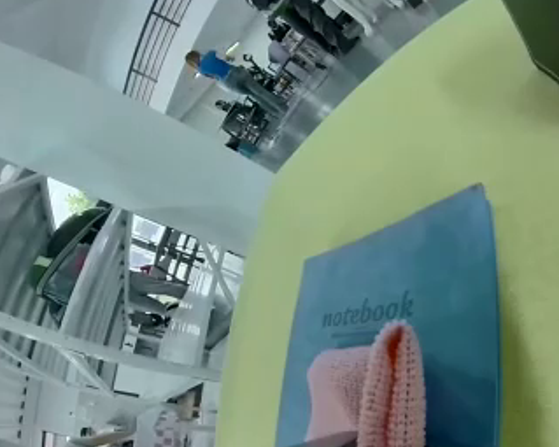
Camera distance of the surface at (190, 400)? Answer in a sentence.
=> The distance between the camera and the surface at (190, 400) comes out to 2753 millimetres.
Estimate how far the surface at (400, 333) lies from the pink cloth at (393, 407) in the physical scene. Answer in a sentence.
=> The estimated distance from the surface at (400, 333) to the pink cloth at (393, 407) is 26 millimetres.
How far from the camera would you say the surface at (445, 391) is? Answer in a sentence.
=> The photo places the surface at (445, 391) at a depth of 67 millimetres.
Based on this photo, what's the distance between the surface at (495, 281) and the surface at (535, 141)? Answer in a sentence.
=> distance from the surface at (495, 281) to the surface at (535, 141) is roughly 78 millimetres
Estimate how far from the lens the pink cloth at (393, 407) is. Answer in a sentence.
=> From the lens, the pink cloth at (393, 407) is about 65 millimetres away.
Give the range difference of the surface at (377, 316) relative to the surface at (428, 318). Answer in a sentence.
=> The difference in camera distance, the surface at (377, 316) minus the surface at (428, 318), is 27 millimetres.
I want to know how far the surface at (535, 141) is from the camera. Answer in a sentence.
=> The z-distance from the camera to the surface at (535, 141) is 90 millimetres.
